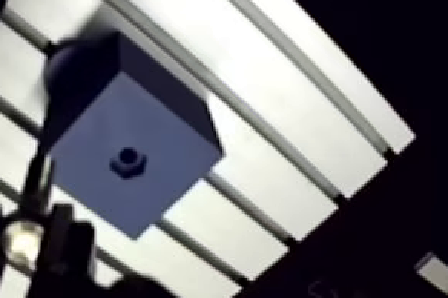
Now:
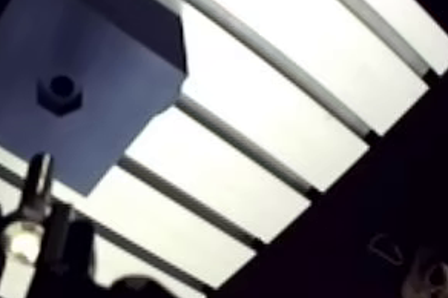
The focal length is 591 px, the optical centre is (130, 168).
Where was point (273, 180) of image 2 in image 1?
[261, 230]
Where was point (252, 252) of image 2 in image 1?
[238, 288]
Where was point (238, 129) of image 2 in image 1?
[238, 190]
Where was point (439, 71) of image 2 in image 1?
[396, 150]
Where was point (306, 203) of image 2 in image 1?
[285, 249]
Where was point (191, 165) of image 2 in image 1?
[198, 216]
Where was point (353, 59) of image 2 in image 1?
[331, 139]
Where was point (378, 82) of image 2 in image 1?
[347, 156]
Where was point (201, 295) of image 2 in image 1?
out of view
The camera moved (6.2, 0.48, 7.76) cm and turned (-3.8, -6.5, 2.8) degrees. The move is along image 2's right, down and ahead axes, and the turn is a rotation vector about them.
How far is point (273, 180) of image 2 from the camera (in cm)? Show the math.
Same point in image 1: (261, 230)
Lens distortion: small
Corrected for the turn = (261, 230) rotated by (3.8, 6.5, -2.8) degrees = (335, 184)
Shift in x = 335 - 273 = 62 px
Pixels from centre = 335 - 130 = 205 px
Depth = (focal length · move right - pixels from centre · move ahead) / shift = (591 · 6.2 - 205 · 7.76) / 62 = (3664.2 - 1590.8) / 62 = 2073.4 / 62 = 33.4 cm
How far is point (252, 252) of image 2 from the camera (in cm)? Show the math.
Same point in image 1: (238, 288)
Lens distortion: small
Corrected for the turn = (238, 288) rotated by (3.8, 6.5, -2.8) degrees = (312, 243)
Shift in x = 312 - 252 = 60 px
Pixels from centre = 312 - 130 = 182 px
Depth = (focal length · move right - pixels from centre · move ahead) / shift = (591 · 6.2 - 182 · 7.76) / 60 = (3664.2 - 1412.32) / 60 = 2251.88 / 60 = 37.5 cm
